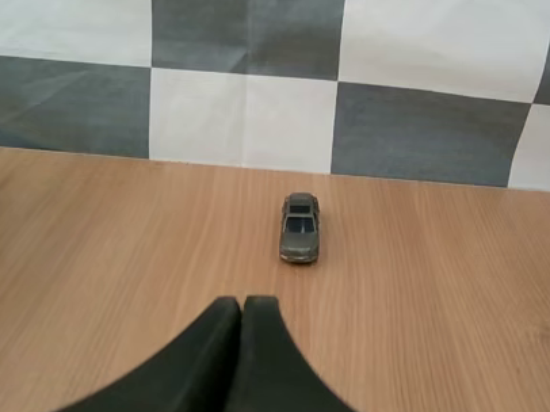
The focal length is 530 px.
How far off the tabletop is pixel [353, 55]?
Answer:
It's 3.9 inches up.
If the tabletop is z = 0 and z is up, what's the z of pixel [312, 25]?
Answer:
It's 4.7 inches up.
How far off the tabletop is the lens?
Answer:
It's 9.1 inches up.
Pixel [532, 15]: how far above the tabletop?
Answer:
It's 5.8 inches up.
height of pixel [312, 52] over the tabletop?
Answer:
Its height is 3.9 inches.
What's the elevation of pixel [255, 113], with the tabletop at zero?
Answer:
Its height is 1.7 inches.
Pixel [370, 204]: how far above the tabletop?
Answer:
Its height is 0.0 inches.
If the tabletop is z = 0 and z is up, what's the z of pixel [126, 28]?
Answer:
Its height is 4.0 inches.
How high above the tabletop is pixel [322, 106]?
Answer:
Its height is 2.1 inches.
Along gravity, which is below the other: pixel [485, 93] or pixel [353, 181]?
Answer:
Pixel [353, 181] is lower.
